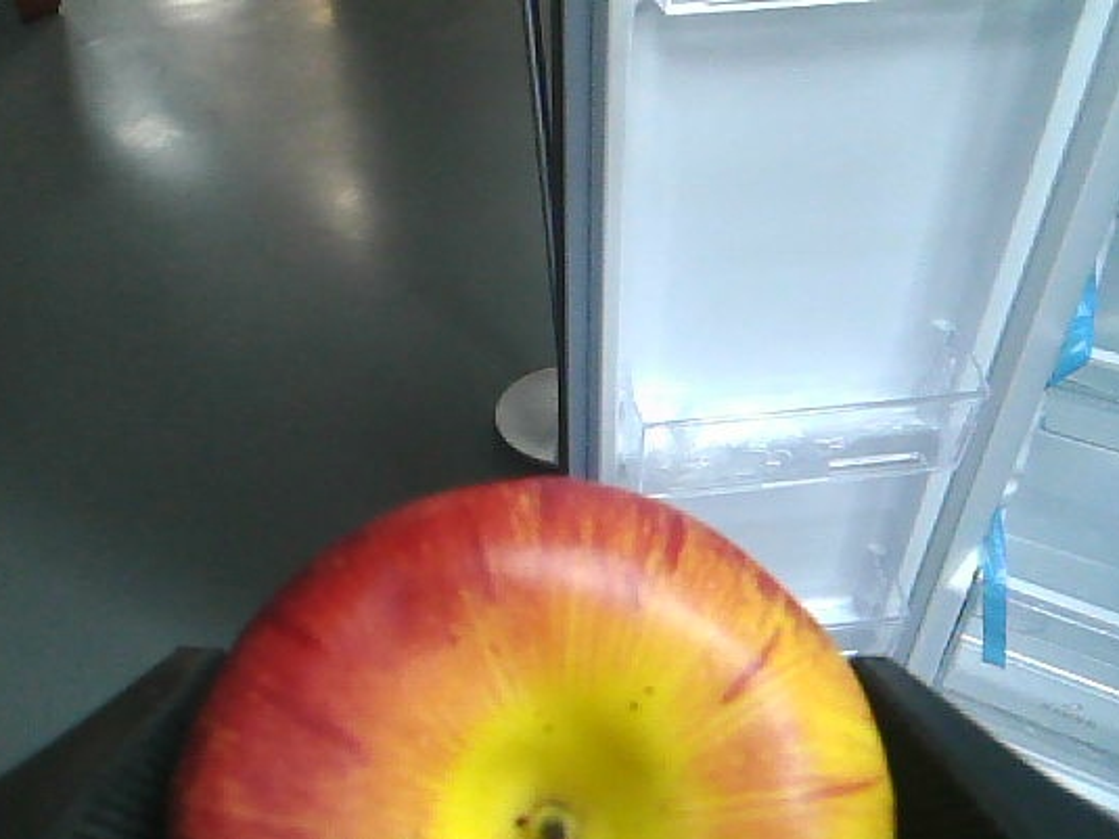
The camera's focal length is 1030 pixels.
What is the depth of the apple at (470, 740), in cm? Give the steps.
True size ≈ 6.4 cm
Endpoints: (189, 740), (879, 740)
Size in pixels = 879 - 189 = 690 px
Distance = focal length * true size / size in pixels = 1030 * 6.4 / 690 = 9.6 cm
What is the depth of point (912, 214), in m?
0.75
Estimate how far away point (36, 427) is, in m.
1.97
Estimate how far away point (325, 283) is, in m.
2.29
